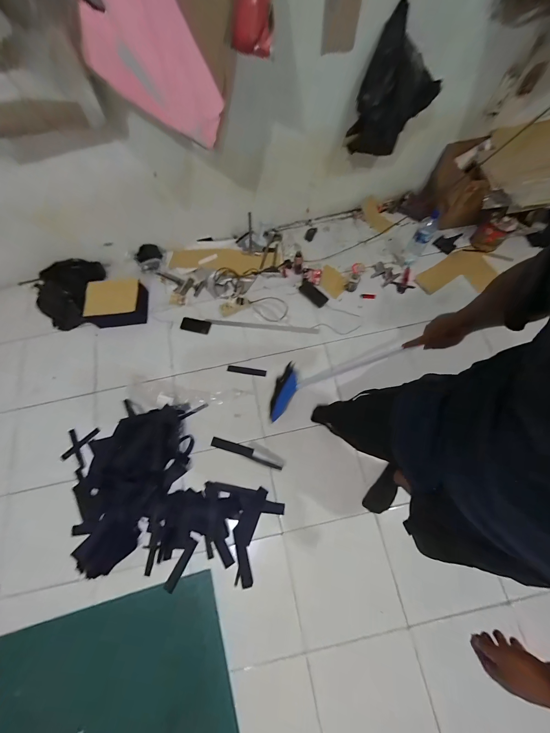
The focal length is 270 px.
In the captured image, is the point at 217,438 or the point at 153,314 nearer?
the point at 217,438

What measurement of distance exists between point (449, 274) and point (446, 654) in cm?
168.8

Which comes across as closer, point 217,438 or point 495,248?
point 217,438

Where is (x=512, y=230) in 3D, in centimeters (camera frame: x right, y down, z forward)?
(125.2, -71.8, 141.9)

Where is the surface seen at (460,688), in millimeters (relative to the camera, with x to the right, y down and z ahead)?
(642, 1118, 933)

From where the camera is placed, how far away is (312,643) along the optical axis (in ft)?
3.35

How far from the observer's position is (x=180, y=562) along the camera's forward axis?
113.6 centimetres

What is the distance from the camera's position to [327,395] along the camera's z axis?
51.64 inches

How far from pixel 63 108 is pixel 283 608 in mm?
1979

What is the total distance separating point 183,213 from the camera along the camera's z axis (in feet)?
4.99

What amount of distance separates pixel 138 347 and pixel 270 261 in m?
0.94

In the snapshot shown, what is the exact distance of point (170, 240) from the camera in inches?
65.75

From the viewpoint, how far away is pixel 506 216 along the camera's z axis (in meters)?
1.38

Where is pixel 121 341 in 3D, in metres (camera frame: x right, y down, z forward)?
(-0.878, -0.140, 1.535)

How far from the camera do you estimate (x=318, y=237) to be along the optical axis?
1.64 meters

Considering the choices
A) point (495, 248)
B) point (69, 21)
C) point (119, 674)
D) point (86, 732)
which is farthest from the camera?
point (495, 248)

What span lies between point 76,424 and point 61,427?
68 mm

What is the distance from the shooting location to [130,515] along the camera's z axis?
1.19 meters

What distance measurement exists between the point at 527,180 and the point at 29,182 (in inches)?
92.45

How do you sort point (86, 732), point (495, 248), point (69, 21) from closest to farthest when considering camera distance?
point (69, 21), point (86, 732), point (495, 248)

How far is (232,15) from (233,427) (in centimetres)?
134.4

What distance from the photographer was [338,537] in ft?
3.77

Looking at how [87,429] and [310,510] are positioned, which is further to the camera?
[87,429]
